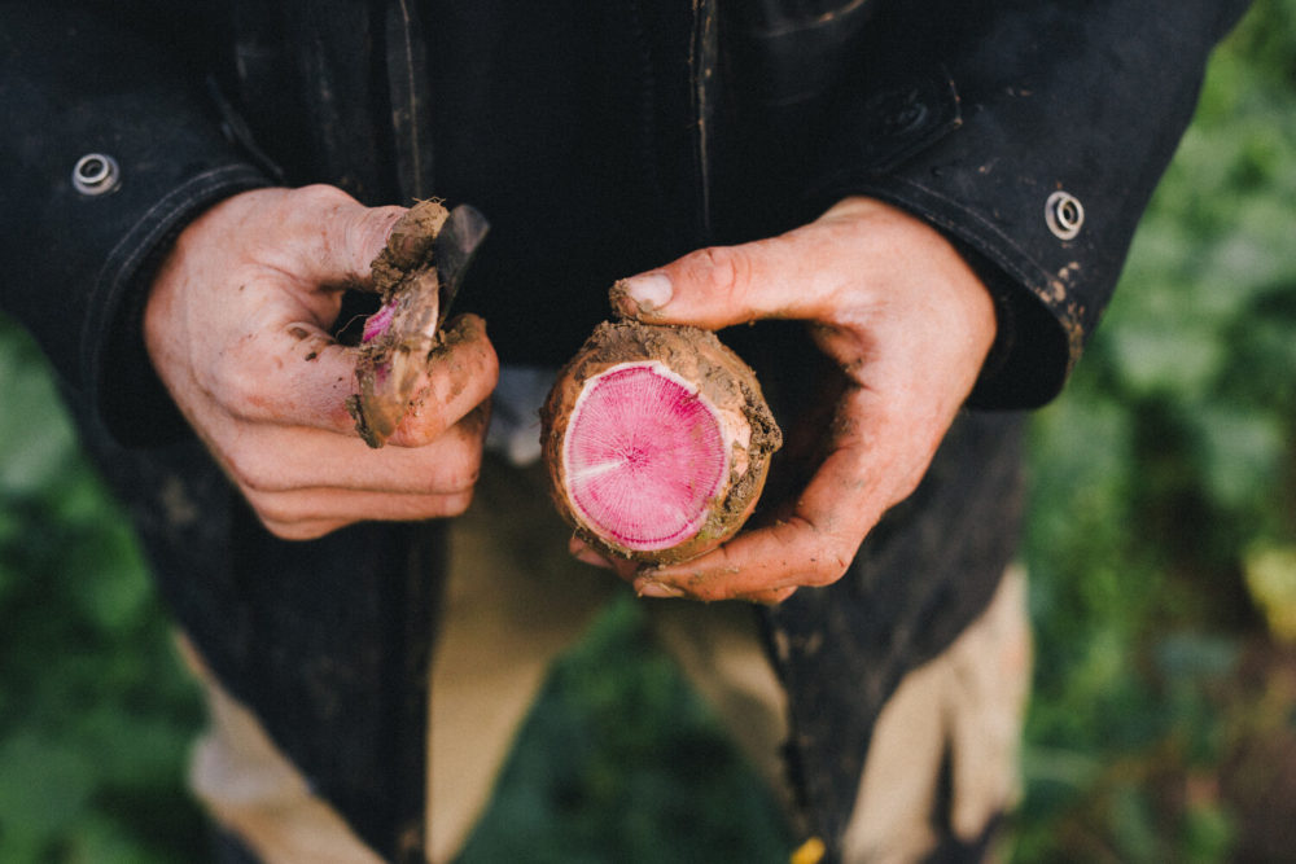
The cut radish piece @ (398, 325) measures 1 inch across.
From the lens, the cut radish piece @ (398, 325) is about 16 inches away.
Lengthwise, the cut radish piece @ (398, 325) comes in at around 4 inches.
